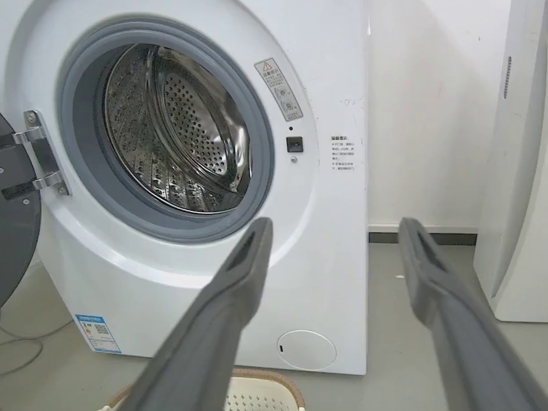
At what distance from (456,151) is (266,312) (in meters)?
0.66

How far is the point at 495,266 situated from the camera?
0.65m

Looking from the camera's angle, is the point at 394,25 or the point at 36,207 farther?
the point at 394,25

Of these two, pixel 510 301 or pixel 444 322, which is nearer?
pixel 444 322

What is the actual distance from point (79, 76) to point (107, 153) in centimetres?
14.7

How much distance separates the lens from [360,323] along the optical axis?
21.25 inches

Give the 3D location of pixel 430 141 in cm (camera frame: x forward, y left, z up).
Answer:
(83.3, -43.0, 17.9)

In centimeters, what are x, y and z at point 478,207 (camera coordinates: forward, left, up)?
(86.9, -60.1, -0.6)

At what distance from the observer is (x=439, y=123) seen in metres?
0.81

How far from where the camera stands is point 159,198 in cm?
66.2

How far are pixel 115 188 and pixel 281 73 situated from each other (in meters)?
0.36

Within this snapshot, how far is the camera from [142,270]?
2.044 ft

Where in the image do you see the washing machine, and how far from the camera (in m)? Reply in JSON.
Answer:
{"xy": [165, 295], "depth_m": 0.625}

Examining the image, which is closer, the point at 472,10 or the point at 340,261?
the point at 340,261

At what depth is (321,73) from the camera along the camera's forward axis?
38.1cm

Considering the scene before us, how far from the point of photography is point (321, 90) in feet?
1.28

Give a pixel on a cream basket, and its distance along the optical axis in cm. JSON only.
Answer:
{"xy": [266, 403], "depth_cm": 51.4}

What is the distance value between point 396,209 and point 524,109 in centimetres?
48.9

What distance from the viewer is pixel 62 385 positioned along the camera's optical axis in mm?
751
